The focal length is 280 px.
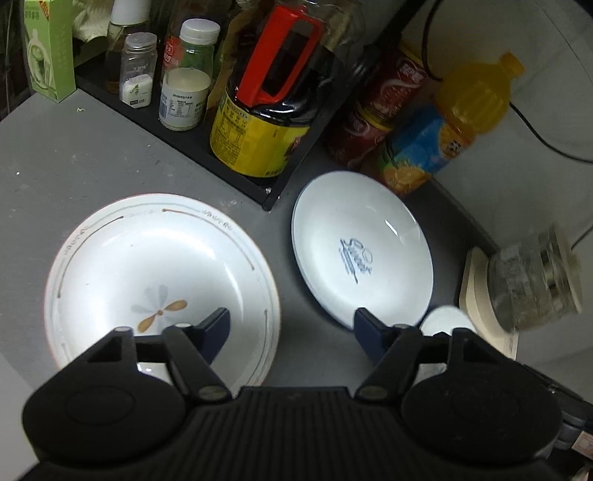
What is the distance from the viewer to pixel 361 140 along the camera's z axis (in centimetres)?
33.5

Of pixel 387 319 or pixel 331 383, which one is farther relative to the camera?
pixel 387 319

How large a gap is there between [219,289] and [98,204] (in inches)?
6.08

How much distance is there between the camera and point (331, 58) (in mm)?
180

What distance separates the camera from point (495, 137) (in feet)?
0.985

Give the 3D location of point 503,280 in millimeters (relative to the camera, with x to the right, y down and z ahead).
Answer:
(317, 52, 327)

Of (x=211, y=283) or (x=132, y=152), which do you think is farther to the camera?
(x=132, y=152)

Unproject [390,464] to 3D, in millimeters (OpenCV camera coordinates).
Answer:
(18, 40, 36)

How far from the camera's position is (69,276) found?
0.556 feet

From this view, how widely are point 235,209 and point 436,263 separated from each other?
1.019 ft

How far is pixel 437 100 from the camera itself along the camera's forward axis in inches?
9.92

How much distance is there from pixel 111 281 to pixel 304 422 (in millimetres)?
218

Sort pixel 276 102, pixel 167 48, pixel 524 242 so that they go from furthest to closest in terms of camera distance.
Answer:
pixel 524 242 > pixel 167 48 > pixel 276 102

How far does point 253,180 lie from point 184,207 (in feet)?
0.270

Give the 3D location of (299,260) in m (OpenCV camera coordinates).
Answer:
(0.005, 0.013, 0.254)

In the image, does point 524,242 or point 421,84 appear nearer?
point 421,84

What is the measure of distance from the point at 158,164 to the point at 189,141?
0.042 metres

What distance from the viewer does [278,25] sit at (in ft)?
0.483

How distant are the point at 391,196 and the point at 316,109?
17.9 cm

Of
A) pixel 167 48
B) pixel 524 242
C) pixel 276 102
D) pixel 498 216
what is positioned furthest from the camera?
pixel 498 216

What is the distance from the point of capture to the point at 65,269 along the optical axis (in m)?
0.166

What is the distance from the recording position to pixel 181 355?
75 millimetres

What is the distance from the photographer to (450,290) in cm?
38.4
